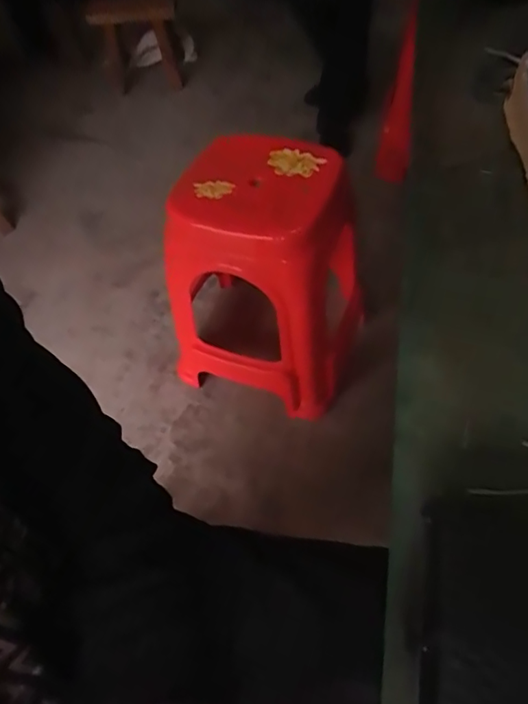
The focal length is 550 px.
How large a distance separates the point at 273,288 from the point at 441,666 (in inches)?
28.59

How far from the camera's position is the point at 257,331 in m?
1.425

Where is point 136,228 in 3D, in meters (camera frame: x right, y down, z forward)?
(-0.389, -0.377, 1.669)

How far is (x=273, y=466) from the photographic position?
1.164 metres

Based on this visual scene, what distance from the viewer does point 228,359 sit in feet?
3.753

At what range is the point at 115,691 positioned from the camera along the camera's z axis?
0.972 feet

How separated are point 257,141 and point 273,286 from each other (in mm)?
292

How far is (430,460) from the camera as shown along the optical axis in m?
0.501

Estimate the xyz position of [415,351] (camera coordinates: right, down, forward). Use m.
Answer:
(0.163, 0.000, 0.588)

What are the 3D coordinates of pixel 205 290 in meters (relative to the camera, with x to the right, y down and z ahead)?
(-0.157, -0.165, 1.466)

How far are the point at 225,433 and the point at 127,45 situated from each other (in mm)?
2047

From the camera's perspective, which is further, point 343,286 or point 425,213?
point 343,286

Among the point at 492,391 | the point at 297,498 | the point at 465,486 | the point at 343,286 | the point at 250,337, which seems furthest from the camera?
the point at 250,337

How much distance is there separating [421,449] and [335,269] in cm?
83.0

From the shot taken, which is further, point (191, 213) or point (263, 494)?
point (263, 494)

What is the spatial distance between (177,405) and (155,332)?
0.275 m

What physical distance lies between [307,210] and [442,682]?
0.784 m

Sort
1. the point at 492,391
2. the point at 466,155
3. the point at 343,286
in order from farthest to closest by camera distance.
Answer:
the point at 343,286
the point at 466,155
the point at 492,391

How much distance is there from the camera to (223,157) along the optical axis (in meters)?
1.044

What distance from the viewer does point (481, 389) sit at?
0.626 m

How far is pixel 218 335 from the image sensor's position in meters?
1.499

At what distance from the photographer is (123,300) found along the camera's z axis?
1.550 metres

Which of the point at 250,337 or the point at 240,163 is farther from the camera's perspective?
the point at 250,337
